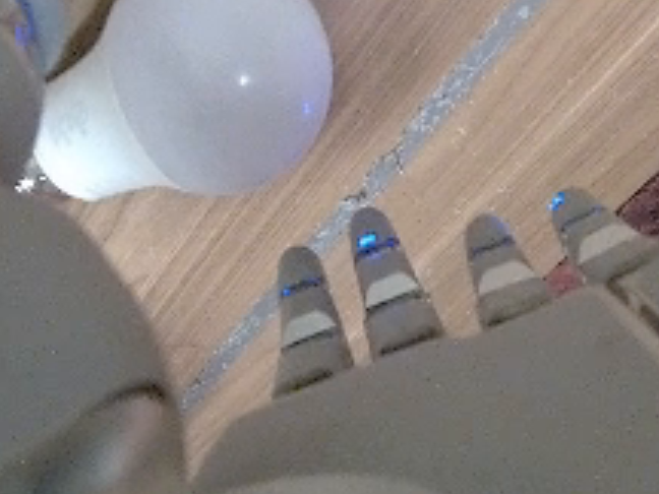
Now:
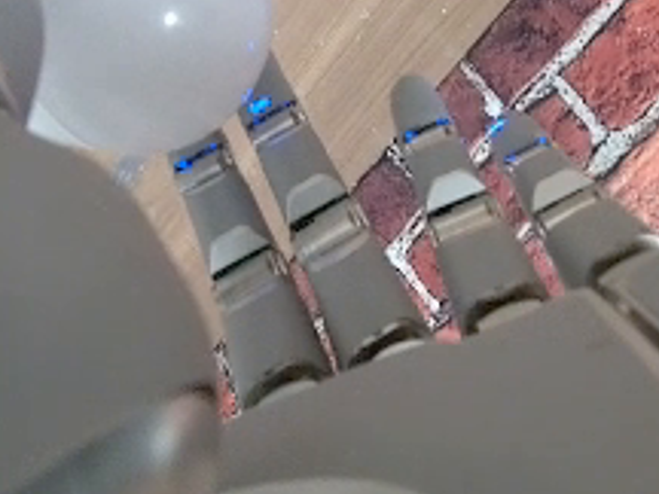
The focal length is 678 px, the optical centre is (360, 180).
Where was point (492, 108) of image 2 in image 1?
hidden
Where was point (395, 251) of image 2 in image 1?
hidden
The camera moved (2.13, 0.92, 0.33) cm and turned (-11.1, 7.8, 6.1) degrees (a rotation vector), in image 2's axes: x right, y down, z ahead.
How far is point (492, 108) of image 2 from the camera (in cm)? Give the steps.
Same point in image 1: hidden, so can't triangulate
Estimated depth ~ 51.7 cm
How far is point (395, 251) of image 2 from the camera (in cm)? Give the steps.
Same point in image 1: hidden, so can't triangulate
Estimated depth ~ 57.7 cm
